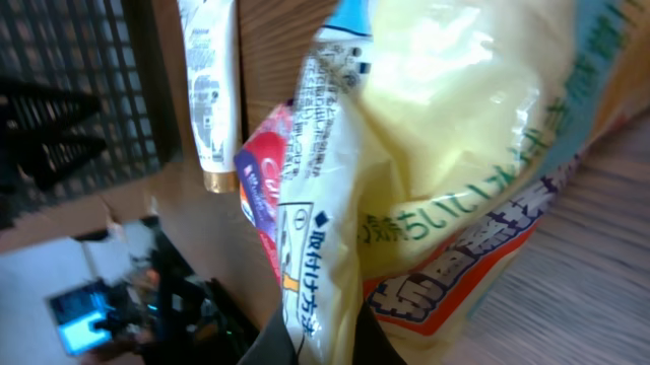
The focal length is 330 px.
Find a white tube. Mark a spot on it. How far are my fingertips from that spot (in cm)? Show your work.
Where the fingertips would meet: at (321, 302), depth ≈ 9.5 cm
White tube: at (208, 15), depth ≈ 30.5 cm
Ahead = object depth - fingertip depth = 30.5 - 9.5 = 21.0 cm
Right of the fingertips ≈ -10.5 cm
Down from the fingertips ≈ -18.9 cm
Total distance = √(ahead² + right² + down²) = √(21.0² + (-10.5)² + (-18.9)²) = 30.1 cm
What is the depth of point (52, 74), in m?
0.445
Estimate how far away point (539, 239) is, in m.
0.162
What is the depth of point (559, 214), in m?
0.153
